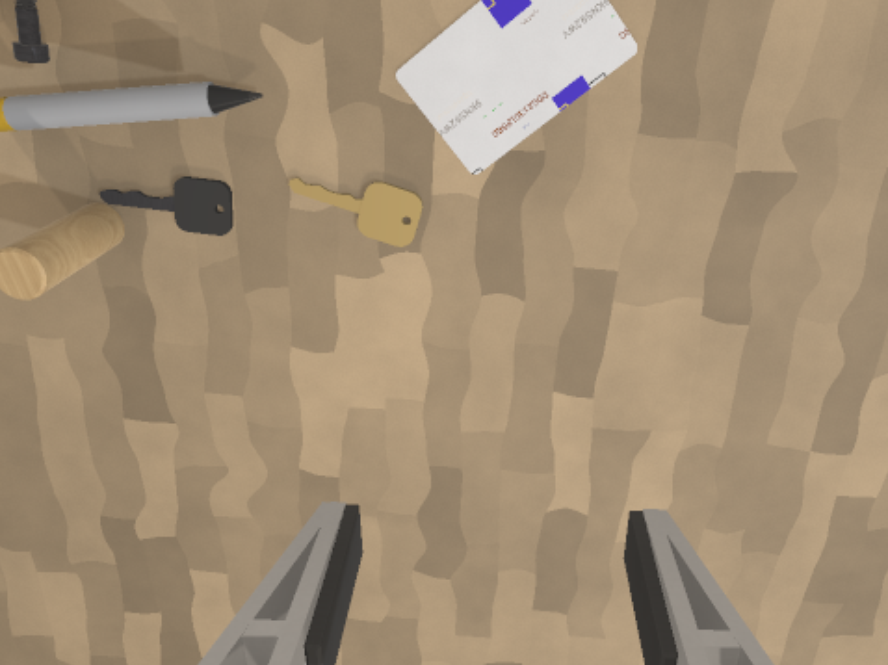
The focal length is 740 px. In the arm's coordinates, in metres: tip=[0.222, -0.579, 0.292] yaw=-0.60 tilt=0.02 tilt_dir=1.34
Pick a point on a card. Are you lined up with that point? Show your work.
Card: pixel (519, 56)
Spot straight below the gripper: (505, 202)
Offset right in the picture ~ 0.004 m
Offset up in the picture ~ 0.061 m
Picture right, in the arm's axes = (cos(yaw), sin(yaw)) = (cos(-0.60), sin(-0.60)) = (0.825, -0.565)
Picture up, in the arm's axes = (-sin(yaw), cos(yaw)) = (0.565, 0.825)
Move = offset right * picture right + offset up * picture up = 0.004 * (0.825, -0.565) + 0.061 * (0.565, 0.825) = (0.038, 0.048) m
Goal = tip + move = (0.222, -0.579) + (0.038, 0.048) = (0.260, -0.531) m
Distance to move = sqrt(0.038**2 + 0.048**2) = 0.061 m
Lined up (within 0.02 m)? 0.061 >= 0.02, so no
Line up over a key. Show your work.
Key: pixel (374, 208)
Spot straight below the gripper: (505, 202)
Offset right in the picture ~ -0.058 m
Offset up in the picture ~ -0.004 m
Picture right, in the arm's axes = (cos(yaw), sin(yaw)) = (cos(-0.60), sin(-0.60)) = (0.825, -0.565)
Picture up, in the arm's axes = (-sin(yaw), cos(yaw)) = (0.565, 0.825)
Move = offset right * picture right + offset up * picture up = -0.058 * (0.825, -0.565) + (-0.004) * (0.565, 0.825) = (-0.050, 0.029) m
Goal = tip + move = (0.222, -0.579) + (-0.050, 0.029) = (0.172, -0.550) m
Distance to move = sqrt((-0.050)**2 + 0.029**2) = 0.058 m
Lined up to begin with (within 0.02 m)? 0.058 >= 0.02, so no
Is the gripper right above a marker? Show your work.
Marker: pixel (110, 106)
Spot straight below the gripper: (505, 202)
Offset right in the picture ~ -0.161 m
Offset up in the picture ~ 0.039 m
Picture right, in the arm's axes = (cos(yaw), sin(yaw)) = (cos(-0.60), sin(-0.60)) = (0.825, -0.565)
Picture up, in the arm's axes = (-sin(yaw), cos(yaw)) = (0.565, 0.825)
Move = offset right * picture right + offset up * picture up = -0.161 * (0.825, -0.565) + 0.039 * (0.565, 0.825) = (-0.111, 0.123) m
Goal = tip + move = (0.222, -0.579) + (-0.111, 0.123) = (0.111, -0.456) m
Distance to move = sqrt((-0.111)**2 + 0.123**2) = 0.166 m
Lined up (within 0.02 m)? 0.166 >= 0.02, so no
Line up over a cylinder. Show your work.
Cylinder: pixel (56, 251)
Spot straight below the gripper: (505, 202)
Offset right in the picture ~ -0.172 m
Offset up in the picture ~ -0.010 m
Picture right, in the arm's axes = (cos(yaw), sin(yaw)) = (cos(-0.60), sin(-0.60)) = (0.825, -0.565)
Picture up, in the arm's axes = (-sin(yaw), cos(yaw)) = (0.565, 0.825)
Move = offset right * picture right + offset up * picture up = -0.172 * (0.825, -0.565) + (-0.010) * (0.565, 0.825) = (-0.148, 0.089) m
Goal = tip + move = (0.222, -0.579) + (-0.148, 0.089) = (0.074, -0.490) m
Distance to move = sqrt((-0.148)**2 + 0.089**2) = 0.173 m
Lined up to begin with (within 0.02 m)? 0.173 >= 0.02, so no
